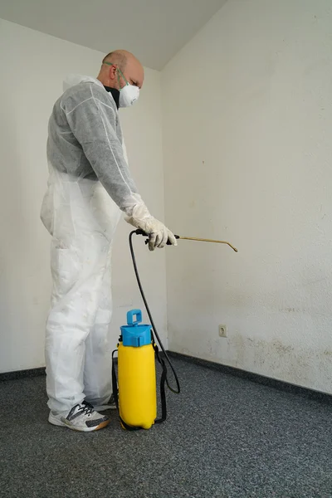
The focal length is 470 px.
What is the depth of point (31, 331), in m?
3.10
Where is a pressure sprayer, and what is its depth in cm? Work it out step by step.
Location: (142, 361)
Opposite edges: (132, 429), (177, 235)
Size in the image = √((177 − 132)² + (429 − 235)²) = 199 px
True size ≈ 86.0 cm
Distance = focal length × true size / size in the image = 470 × 86.0 / 199 = 203.1 cm
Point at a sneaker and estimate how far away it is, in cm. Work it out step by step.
Location: (80, 418)
Opposite edges: (48, 417), (109, 419)
Size in the image = √((109 − 48)² + (419 − 417)²) = 61 px
True size ≈ 26.9 cm
Distance = focal length × true size / size in the image = 470 × 26.9 / 61 = 207.3 cm
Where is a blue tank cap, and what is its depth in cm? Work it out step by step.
Location: (135, 330)
Opposite edges: (133, 310), (138, 347)
Size in the image = √((138 − 133)² + (347 − 310)²) = 37 px
True size ≈ 16.4 cm
Distance = focal length × true size / size in the image = 470 × 16.4 / 37 = 208.3 cm
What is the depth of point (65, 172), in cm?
223.4
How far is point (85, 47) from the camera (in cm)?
350.1
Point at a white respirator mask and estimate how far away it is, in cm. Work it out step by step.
Location: (126, 90)
Opposite edges: (112, 62), (132, 104)
Size in the image = √((132 − 112)² + (104 − 62)²) = 47 px
True size ≈ 24.0 cm
Distance = focal length × true size / size in the image = 470 × 24.0 / 47 = 240.0 cm
